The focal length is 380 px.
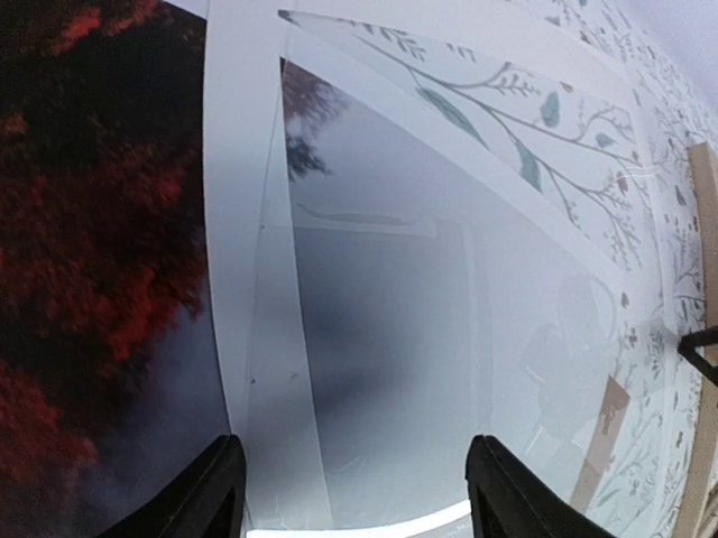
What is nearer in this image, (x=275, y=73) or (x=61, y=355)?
(x=61, y=355)

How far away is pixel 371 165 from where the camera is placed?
125 millimetres

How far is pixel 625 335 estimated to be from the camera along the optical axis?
7.18 inches

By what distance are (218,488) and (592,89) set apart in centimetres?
28.1

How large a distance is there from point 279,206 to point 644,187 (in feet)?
0.828

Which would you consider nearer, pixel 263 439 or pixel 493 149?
pixel 263 439

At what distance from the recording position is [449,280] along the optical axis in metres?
0.132

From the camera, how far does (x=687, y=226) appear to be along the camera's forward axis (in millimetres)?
250

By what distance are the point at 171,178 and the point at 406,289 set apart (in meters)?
0.081

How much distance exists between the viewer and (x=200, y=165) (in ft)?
0.334

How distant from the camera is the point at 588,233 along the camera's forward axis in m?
0.173

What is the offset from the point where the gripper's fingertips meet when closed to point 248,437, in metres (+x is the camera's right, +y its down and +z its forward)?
(-0.031, -0.002, 0.005)

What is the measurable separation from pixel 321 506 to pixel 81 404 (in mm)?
78

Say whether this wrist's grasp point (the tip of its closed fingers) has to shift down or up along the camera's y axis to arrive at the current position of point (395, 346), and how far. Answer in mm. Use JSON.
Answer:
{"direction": "up", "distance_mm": 25}

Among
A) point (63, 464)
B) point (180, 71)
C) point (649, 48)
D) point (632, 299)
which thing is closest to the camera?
point (63, 464)

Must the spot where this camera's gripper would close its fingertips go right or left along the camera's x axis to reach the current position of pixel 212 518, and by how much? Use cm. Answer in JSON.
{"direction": "left", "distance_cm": 3.4}

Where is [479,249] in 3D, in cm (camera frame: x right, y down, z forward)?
(4.7, -0.6, 13.9)

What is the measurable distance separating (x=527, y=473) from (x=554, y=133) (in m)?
0.166

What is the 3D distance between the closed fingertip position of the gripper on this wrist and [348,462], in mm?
19

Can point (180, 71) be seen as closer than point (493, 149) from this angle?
Yes

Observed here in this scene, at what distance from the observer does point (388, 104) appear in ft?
0.429

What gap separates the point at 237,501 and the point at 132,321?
5.6cm

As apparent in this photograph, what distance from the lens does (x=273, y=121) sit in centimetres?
11.3

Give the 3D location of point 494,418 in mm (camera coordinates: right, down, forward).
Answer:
(54, 60, 135)

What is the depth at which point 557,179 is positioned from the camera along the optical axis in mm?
167

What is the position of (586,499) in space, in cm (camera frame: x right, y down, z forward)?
(12.9, 13.2, 15.9)

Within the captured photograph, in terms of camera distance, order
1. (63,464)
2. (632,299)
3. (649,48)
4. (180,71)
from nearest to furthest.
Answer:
(63,464) < (180,71) < (632,299) < (649,48)
